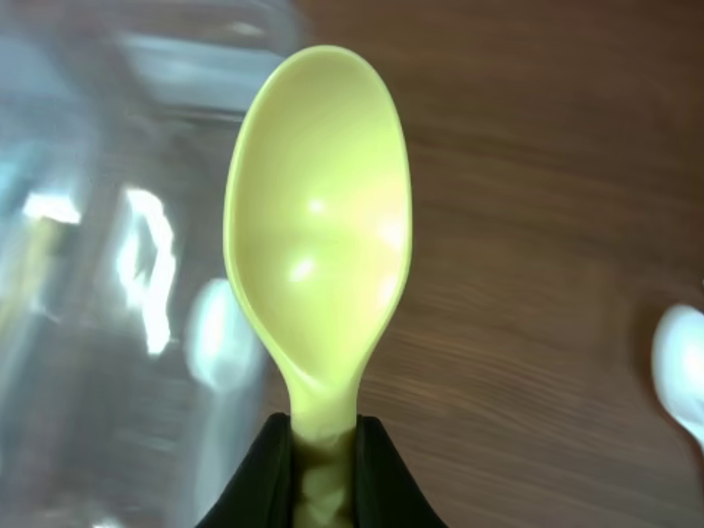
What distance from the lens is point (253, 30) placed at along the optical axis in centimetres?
31.7

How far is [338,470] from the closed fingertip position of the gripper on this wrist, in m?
0.008

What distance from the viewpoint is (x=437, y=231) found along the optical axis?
0.915ft

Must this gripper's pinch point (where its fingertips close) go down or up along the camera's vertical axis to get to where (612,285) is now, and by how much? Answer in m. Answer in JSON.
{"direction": "up", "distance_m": 0.023}

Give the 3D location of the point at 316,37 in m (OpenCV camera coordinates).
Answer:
(-0.024, -0.150, 0.313)

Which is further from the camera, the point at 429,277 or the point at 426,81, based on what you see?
the point at 426,81

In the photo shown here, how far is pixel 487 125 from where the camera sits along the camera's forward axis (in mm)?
291

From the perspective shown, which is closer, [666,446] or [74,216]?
[666,446]

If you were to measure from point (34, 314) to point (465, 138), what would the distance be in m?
0.284

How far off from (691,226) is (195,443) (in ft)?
0.980

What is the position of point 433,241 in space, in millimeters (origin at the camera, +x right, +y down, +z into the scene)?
(46, -13, 278)

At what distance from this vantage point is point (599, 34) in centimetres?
30.0

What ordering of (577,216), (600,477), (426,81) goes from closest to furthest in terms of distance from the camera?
(600,477) < (577,216) < (426,81)

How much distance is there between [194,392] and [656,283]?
0.857ft

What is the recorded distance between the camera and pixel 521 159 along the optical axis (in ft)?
0.936

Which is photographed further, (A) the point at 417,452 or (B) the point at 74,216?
(B) the point at 74,216

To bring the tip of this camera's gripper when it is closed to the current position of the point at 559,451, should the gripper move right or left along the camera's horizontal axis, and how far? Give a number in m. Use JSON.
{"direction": "right", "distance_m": 0.112}

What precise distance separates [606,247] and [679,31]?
14.5cm

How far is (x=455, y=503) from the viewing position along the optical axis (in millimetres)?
247

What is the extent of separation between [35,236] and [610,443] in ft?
1.153

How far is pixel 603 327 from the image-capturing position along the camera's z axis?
0.261 metres

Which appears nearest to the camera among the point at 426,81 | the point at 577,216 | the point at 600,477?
the point at 600,477

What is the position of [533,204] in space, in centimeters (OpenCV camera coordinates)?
(10.3, -3.4, 27.9)

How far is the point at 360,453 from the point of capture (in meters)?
0.075

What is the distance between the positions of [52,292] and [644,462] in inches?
13.54

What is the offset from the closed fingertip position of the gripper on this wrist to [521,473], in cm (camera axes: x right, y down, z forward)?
(9.2, 7.2, 15.3)

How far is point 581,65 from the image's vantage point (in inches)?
11.66
